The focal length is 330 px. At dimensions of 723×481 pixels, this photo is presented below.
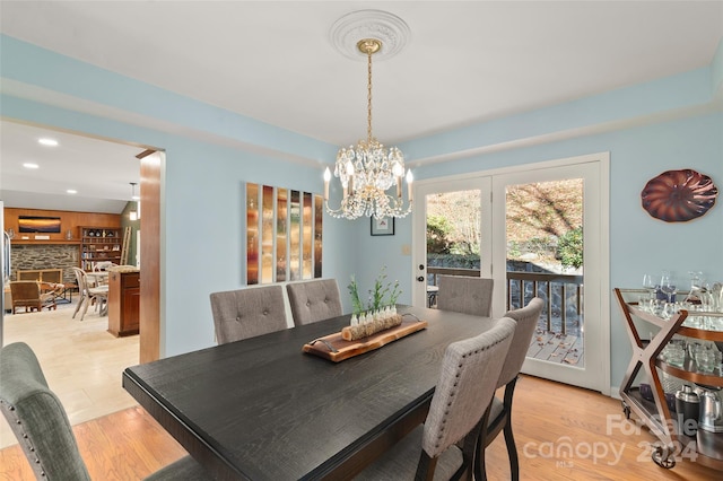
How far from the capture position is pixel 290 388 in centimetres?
125

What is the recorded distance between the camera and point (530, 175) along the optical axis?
321 centimetres

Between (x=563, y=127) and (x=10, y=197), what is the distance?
10.8 metres

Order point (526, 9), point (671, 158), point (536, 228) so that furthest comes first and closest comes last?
point (536, 228), point (671, 158), point (526, 9)

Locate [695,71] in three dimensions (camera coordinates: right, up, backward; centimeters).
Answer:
(229, 116, -229)

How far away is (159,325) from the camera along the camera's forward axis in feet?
9.43

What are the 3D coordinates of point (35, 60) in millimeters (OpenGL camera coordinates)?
(-1963, 1085, -2012)

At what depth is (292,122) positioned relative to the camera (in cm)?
328

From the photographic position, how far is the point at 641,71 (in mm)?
2324

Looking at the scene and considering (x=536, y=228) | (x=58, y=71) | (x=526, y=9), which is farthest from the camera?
(x=536, y=228)

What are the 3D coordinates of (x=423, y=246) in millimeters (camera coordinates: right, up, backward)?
(726, -73, -3939)

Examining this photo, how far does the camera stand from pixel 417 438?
139cm

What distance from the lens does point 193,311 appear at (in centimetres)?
301

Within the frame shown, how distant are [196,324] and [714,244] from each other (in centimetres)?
415

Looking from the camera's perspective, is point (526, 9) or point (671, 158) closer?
point (526, 9)

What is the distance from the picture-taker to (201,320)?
307 cm

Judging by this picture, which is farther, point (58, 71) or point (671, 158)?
point (671, 158)

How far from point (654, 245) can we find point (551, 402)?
149cm

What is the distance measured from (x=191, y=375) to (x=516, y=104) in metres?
3.02

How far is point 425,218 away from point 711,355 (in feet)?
8.33

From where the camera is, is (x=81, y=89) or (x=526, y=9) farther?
(x=81, y=89)

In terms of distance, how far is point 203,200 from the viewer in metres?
3.09

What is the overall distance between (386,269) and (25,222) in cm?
954
